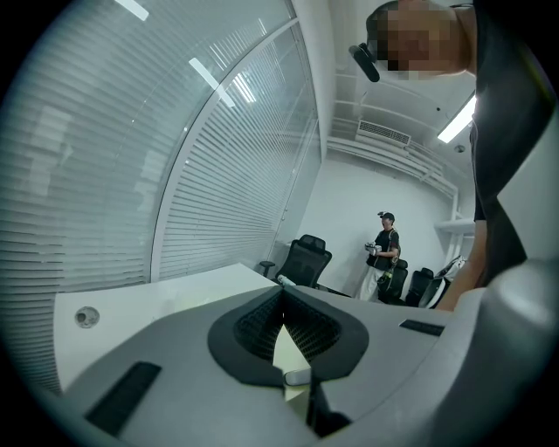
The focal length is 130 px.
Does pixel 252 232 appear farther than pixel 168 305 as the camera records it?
Yes

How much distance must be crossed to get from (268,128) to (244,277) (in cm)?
80.4

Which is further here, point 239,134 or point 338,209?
point 338,209

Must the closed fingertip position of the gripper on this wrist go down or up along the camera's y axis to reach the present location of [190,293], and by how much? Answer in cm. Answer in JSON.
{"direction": "down", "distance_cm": 18.5}

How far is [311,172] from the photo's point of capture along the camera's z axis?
1748mm

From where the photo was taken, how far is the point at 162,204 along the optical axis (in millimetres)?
315

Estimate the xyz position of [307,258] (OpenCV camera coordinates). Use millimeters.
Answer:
(301, 393, 1403)

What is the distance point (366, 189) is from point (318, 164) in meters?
0.97

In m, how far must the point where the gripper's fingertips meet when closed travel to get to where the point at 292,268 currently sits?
1.36

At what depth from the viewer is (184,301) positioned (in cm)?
31.9

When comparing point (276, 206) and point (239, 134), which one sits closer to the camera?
point (239, 134)

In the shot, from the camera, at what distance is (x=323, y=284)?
2.17 metres

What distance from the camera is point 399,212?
1.90 m

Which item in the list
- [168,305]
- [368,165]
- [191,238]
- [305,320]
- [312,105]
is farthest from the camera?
[368,165]

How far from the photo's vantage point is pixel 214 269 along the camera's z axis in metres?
0.64

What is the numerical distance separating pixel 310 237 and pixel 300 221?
70.0cm

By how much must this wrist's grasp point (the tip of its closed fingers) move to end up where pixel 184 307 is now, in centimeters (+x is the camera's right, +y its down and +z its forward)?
(-28.7, 19.4, 18.6)

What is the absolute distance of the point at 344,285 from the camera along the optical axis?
2079 mm

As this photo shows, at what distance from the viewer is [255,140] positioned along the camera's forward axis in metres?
0.59

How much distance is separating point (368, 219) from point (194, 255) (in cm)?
244.4

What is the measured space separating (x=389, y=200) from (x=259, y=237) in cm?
238.5

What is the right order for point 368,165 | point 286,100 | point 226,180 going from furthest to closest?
1. point 368,165
2. point 286,100
3. point 226,180

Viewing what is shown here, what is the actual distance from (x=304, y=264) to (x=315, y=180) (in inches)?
60.07

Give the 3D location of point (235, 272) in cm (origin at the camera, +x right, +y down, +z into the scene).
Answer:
(-23.0, 25.5, 63.2)

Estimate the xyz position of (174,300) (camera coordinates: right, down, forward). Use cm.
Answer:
(-32.0, 23.5, 30.0)

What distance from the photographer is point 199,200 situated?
442 mm

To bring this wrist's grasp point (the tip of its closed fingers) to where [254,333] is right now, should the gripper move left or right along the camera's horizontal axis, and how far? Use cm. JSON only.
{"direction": "left", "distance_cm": 2.4}
